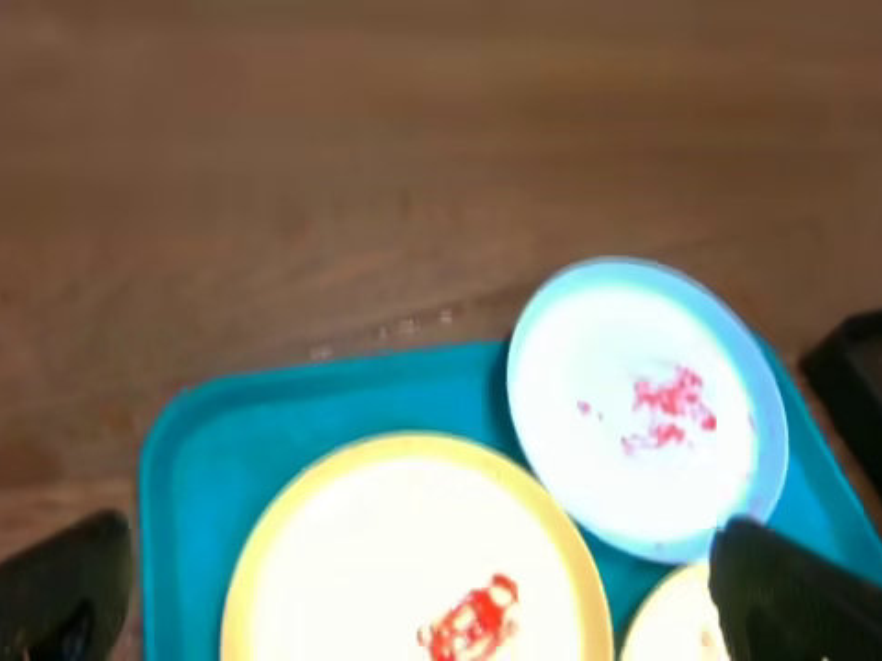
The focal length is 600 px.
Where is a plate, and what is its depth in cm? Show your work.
Pixel: (416, 559)
Edges: (245, 547), (585, 547)
Span in pixels = 585 - 245 = 340 px
Actual span ~ 17.5 cm
Depth = focal length * actual span / span in pixels = 600 * 17.5 / 340 = 30.9 cm
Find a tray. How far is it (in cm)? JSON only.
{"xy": [252, 425], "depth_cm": 33.0}
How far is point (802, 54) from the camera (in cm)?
68.1
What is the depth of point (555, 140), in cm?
51.2
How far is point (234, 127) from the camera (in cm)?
44.2
